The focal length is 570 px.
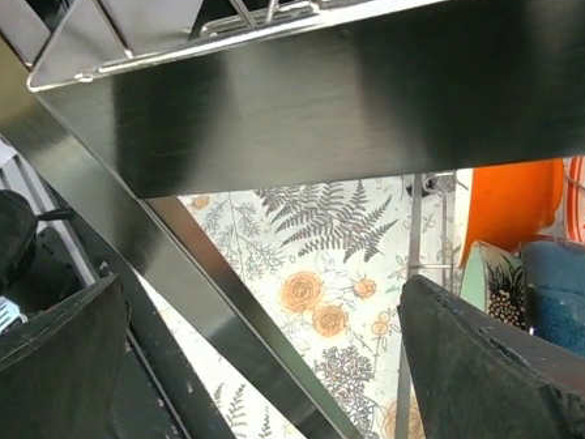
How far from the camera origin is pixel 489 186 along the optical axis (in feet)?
1.072

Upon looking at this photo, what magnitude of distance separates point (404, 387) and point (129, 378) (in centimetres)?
24.6

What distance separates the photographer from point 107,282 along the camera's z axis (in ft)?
0.437

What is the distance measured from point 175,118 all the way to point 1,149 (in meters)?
0.826

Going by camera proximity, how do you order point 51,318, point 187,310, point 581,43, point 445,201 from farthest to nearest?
point 445,201
point 187,310
point 51,318
point 581,43

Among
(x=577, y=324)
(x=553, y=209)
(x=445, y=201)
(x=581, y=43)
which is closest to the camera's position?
(x=581, y=43)

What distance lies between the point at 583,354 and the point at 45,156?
0.748 ft

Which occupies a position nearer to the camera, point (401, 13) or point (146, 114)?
point (401, 13)

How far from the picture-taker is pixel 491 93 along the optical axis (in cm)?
7.0

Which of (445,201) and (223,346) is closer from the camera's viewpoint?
(223,346)

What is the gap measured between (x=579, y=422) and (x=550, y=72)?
0.040 meters

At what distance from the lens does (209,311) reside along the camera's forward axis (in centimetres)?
15.6

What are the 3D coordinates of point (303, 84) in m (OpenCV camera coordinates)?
(0.001, -0.018, 0.074)

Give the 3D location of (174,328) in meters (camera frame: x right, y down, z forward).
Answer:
(-0.110, 0.101, 0.519)

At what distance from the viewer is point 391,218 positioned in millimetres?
503

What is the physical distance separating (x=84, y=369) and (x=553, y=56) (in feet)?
0.324

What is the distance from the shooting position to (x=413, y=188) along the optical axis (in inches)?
19.99

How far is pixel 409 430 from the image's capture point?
393mm

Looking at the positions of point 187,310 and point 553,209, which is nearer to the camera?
point 187,310

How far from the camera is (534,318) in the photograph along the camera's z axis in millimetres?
258

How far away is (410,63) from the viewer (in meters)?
0.068

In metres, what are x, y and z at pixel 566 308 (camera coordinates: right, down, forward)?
(0.118, 0.039, 0.249)

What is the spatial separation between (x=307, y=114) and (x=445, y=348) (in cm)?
6.0
